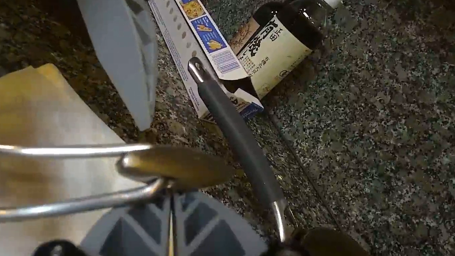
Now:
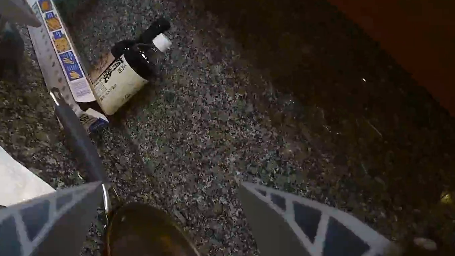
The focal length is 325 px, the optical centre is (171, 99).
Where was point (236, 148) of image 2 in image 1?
[451, 145]
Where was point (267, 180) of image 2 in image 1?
out of view
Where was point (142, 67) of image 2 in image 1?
[305, 30]
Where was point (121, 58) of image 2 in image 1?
[273, 21]
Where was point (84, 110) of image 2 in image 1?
[231, 92]
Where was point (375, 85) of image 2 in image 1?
out of view
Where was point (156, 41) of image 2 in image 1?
out of view
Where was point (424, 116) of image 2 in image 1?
out of view
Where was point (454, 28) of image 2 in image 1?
out of view
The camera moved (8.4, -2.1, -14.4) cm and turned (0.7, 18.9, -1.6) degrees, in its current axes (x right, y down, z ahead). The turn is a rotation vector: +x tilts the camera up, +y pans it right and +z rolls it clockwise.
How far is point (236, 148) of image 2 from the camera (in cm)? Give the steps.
In image 1: (451, 145)
Lens distortion: too large to triangulate
Depth by eye ≈ 56.1 cm
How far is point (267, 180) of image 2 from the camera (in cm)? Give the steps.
In image 1: out of view, so can't triangulate
Depth by eye ≈ 52.3 cm
